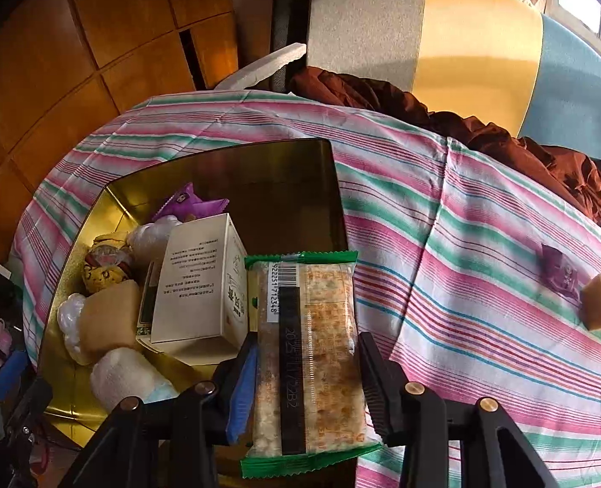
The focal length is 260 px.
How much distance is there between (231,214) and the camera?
0.252 m

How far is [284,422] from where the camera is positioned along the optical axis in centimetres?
8.5

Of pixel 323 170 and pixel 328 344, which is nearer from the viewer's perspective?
pixel 328 344

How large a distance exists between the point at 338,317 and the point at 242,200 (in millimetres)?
187

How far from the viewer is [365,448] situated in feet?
0.267

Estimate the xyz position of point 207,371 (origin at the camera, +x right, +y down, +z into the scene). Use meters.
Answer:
(-0.070, 0.092, 0.166)

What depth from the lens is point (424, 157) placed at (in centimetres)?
27.6

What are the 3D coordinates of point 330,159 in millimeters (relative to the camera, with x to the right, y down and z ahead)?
(25, -71, 209)

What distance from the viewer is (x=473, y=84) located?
0.539m

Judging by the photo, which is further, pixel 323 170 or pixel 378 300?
pixel 323 170

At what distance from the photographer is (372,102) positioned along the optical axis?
40.7 cm

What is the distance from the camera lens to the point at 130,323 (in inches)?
6.25

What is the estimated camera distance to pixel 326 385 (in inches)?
3.65

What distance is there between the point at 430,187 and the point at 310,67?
33.9 cm

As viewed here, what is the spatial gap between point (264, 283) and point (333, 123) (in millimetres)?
282

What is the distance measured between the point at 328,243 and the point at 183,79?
3.507 ft

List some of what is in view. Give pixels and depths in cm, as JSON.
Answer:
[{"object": "striped cloth", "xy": [462, 228], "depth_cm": 22.5}, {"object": "rolled white cloth", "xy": [124, 376], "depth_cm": 12.4}, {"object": "green-edged snack pack", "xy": [310, 355], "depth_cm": 9.8}, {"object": "white box", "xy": [196, 283], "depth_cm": 15.0}]

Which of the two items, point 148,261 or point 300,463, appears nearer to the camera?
point 300,463
